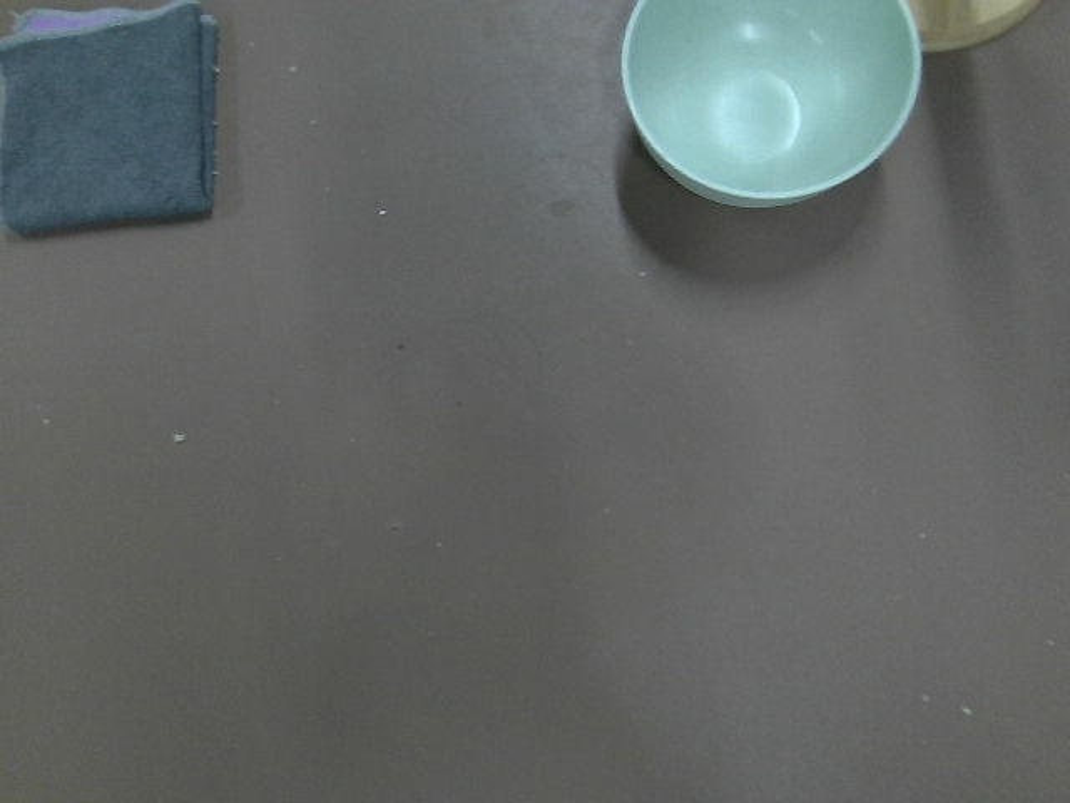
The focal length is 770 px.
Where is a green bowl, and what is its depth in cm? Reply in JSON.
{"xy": [769, 92], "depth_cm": 40.1}
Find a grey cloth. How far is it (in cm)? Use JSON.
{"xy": [102, 119], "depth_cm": 43.2}
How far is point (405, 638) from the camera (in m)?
0.39
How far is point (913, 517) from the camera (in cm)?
37.6
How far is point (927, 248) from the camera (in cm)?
39.3
